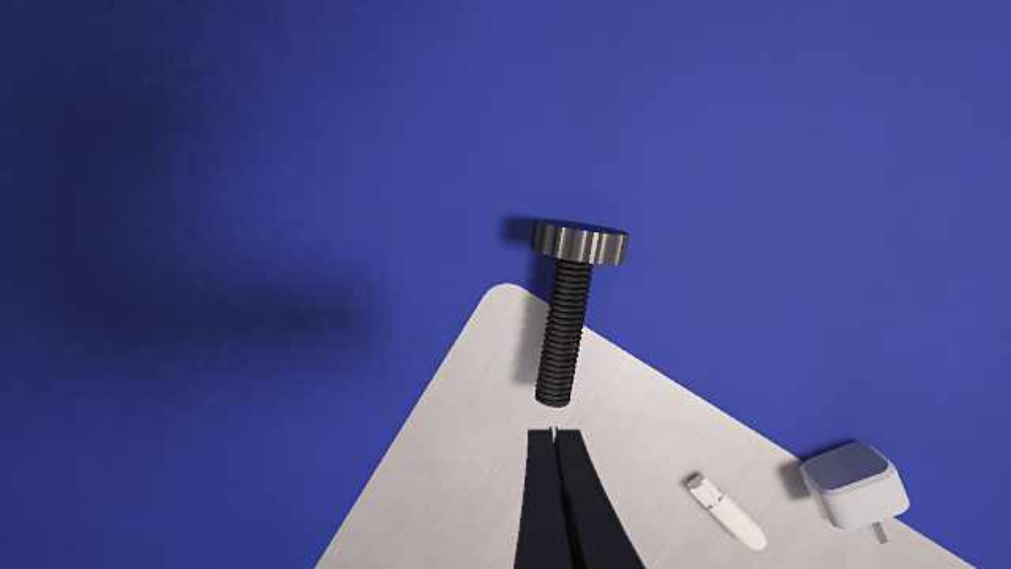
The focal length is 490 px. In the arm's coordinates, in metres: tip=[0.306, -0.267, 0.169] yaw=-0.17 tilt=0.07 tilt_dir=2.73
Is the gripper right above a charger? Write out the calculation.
Charger: pixel (855, 487)
Going straight down, the gripper lands at: (549, 301)
Offset right in the picture ≈ 0.158 m
Offset up in the picture ≈ -0.087 m
Picture right, in the arm's axes = (cos(yaw), sin(yaw)) = (cos(-0.17), sin(-0.17)) = (0.986, -0.169)
Picture up, in the arm's axes = (-sin(yaw), cos(yaw)) = (0.169, 0.986)
Move = offset right · picture right + offset up · picture up = 0.158 · (0.986, -0.169) + (-0.087) · (0.169, 0.986) = (0.141, -0.112) m
New position = tip + move = (0.306, -0.267) + (0.141, -0.112) = (0.447, -0.379) m
Distance to move = √(0.141² + (-0.112)²) = 0.180 m
Lined up (within 0.02 m)? 0.180 ≥ 0.02, so no
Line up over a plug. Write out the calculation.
Plug: pixel (727, 512)
Going straight down, the gripper lands at: (549, 301)
Offset right in the picture ≈ 0.105 m
Offset up in the picture ≈ -0.120 m
Picture right, in the arm's axes = (cos(yaw), sin(yaw)) = (cos(-0.17), sin(-0.17)) = (0.986, -0.169)
Picture up, in the arm's axes = (-sin(yaw), cos(yaw)) = (0.169, 0.986)
Move = offset right · picture right + offset up · picture up = 0.105 · (0.986, -0.169) + (-0.120) · (0.169, 0.986) = (0.083, -0.136) m
New position = tip + move = (0.306, -0.267) + (0.083, -0.136) = (0.389, -0.403) m
Distance to move = √(0.083² + (-0.136)²) = 0.159 m
Lined up before moving (within 0.02 m)? 0.159 ≥ 0.02, so no
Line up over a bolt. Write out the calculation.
Bolt: pixel (569, 296)
Going straight down, the gripper lands at: (549, 301)
Offset right in the picture ≈ 0.010 m
Offset up in the picture ≈ 0.011 m
Picture right, in the arm's axes = (cos(yaw), sin(yaw)) = (cos(-0.17), sin(-0.17)) = (0.986, -0.169)
Picture up, in the arm's axes = (-sin(yaw), cos(yaw)) = (0.169, 0.986)
Move = offset right · picture right + offset up · picture up = 0.010 · (0.986, -0.169) + 0.011 · (0.169, 0.986) = (0.012, 0.009) m
New position = tip + move = (0.306, -0.267) + (0.012, 0.009) = (0.318, -0.258) m
Distance to move = √(0.012² + 0.009²) = 0.015 m
Lined up before moving (within 0.02 m)? 0.015 < 0.02, so yes
